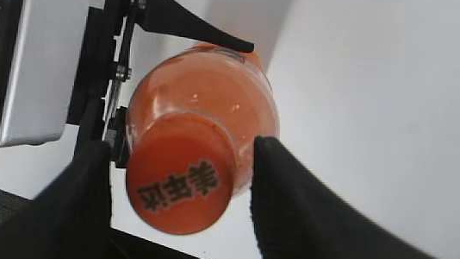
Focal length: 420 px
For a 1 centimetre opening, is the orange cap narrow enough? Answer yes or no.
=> No.
